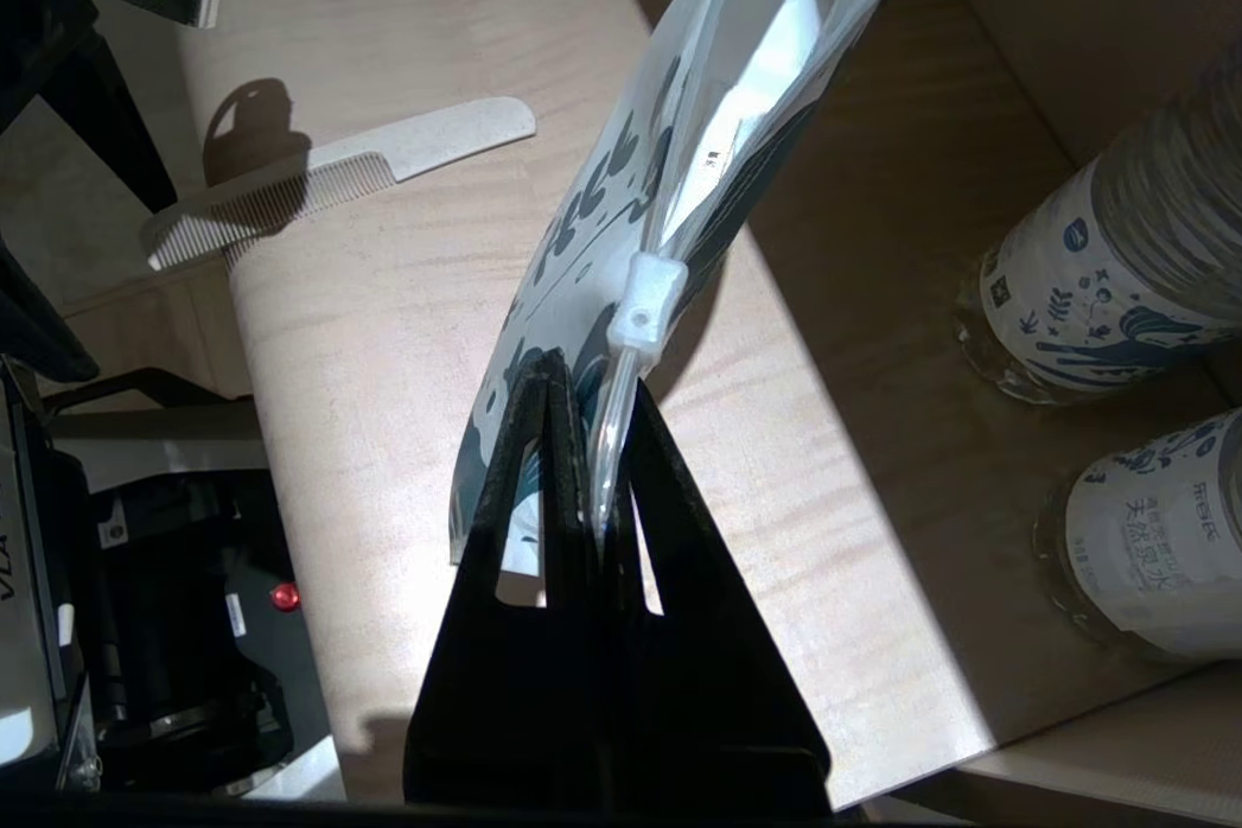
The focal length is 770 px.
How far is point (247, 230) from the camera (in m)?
0.308
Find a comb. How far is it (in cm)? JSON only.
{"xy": [351, 167], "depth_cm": 32.0}
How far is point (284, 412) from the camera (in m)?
0.289
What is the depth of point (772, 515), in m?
0.276
